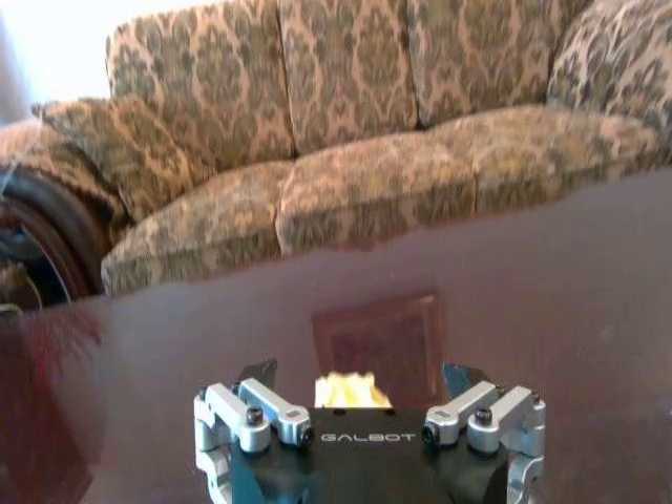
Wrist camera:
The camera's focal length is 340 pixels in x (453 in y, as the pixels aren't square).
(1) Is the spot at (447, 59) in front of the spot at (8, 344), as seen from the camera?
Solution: no
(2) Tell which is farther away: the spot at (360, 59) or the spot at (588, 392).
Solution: spot at (360, 59)
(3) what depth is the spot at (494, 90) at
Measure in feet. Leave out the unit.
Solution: 4.5
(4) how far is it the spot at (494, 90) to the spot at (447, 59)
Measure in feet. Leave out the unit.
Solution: 0.7
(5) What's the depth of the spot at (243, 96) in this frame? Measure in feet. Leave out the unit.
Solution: 4.6
